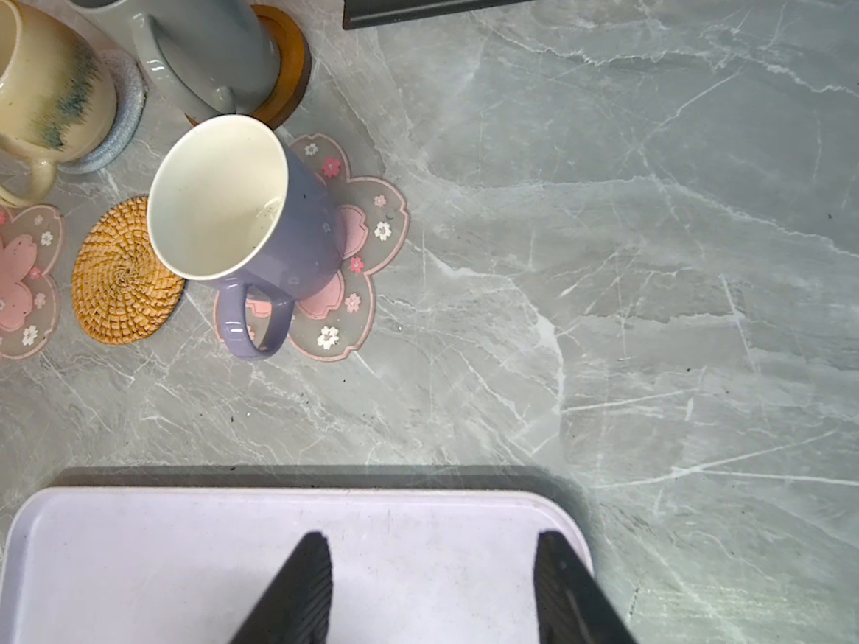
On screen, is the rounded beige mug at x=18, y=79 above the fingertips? yes
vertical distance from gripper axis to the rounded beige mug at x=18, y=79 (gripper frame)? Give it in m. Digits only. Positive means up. 0.050
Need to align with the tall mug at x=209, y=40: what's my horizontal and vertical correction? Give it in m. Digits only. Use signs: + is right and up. [-0.143, 0.073]
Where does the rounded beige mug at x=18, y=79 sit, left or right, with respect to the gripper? left
